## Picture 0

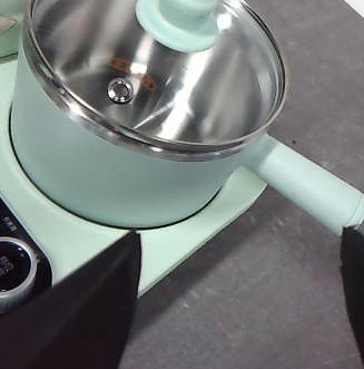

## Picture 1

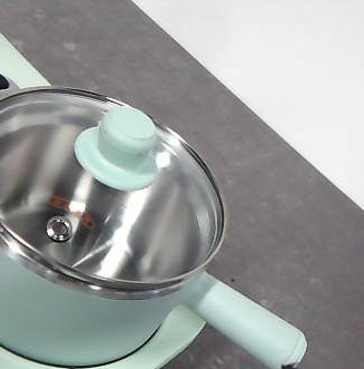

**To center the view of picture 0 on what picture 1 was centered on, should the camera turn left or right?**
right

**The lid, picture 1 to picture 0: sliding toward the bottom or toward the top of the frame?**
toward the top

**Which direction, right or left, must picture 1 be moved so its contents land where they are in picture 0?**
right

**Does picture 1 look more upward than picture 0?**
yes

